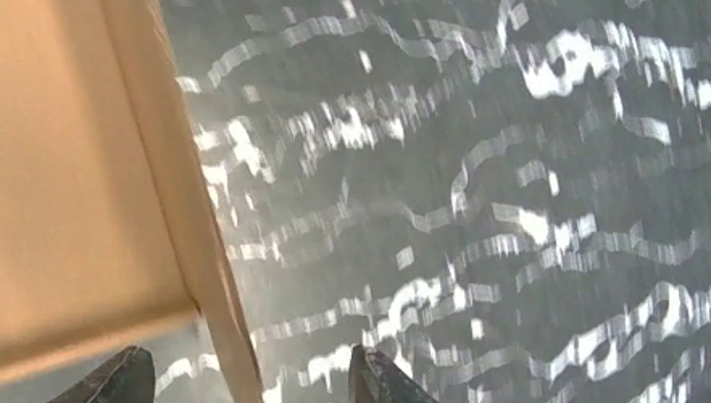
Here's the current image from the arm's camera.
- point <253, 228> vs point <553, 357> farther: point <553, 357>
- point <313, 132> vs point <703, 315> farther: point <703, 315>
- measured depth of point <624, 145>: 41.6 cm
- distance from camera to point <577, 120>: 40.5 cm
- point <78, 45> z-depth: 31.5 cm
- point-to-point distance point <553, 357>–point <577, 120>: 13.3 cm
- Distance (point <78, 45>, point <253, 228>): 11.7 cm
